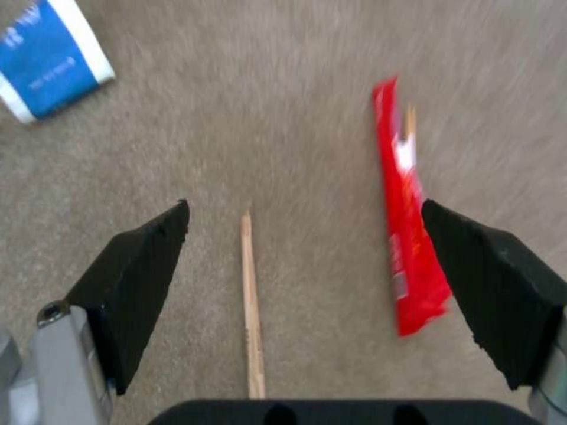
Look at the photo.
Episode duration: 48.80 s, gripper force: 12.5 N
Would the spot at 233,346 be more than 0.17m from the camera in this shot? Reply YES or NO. YES
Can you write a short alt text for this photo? A robot gripper with black fingers hovers over a grey-brown surface scattered with small items and wrappers.
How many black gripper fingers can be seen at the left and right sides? Two gripper fingers
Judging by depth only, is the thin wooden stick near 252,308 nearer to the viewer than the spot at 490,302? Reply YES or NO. NO
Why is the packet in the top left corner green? The packet in the top left corner is actually blue and white, not green.
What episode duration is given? The episode duration is given as 48.80 s.
